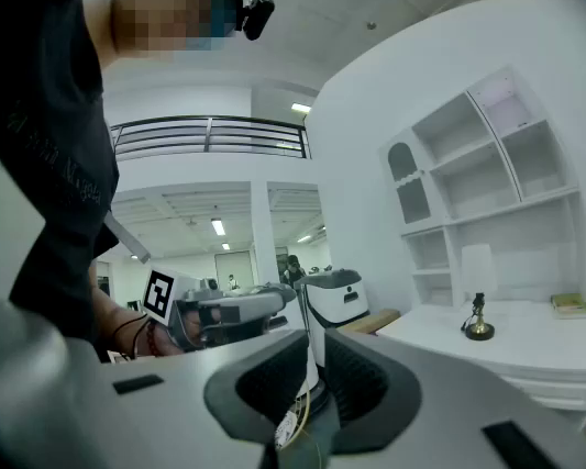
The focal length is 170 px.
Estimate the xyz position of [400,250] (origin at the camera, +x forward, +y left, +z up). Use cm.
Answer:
(114.1, -84.4, -12.1)

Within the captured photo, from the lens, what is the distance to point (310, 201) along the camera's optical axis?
11.141ft

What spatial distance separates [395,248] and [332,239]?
99.7 cm

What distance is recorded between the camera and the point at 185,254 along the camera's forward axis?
16.746 ft

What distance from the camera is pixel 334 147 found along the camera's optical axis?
189.9 centimetres

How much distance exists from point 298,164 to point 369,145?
47.44 inches

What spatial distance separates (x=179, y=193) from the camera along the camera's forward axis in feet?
8.14

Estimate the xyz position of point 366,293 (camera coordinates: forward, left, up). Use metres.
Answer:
(1.534, -0.751, -0.608)

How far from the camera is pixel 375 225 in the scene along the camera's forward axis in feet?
4.60

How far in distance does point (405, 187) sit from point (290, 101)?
352.3cm

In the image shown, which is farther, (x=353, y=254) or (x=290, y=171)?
(x=290, y=171)

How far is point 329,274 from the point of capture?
1399 mm

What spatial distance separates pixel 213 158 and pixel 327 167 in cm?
150.0

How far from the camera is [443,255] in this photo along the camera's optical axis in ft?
2.71

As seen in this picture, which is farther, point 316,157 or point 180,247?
point 180,247

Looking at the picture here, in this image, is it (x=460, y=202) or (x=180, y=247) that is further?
(x=180, y=247)

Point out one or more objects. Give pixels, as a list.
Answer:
- lamp [477, 300]

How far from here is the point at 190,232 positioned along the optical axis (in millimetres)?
4017
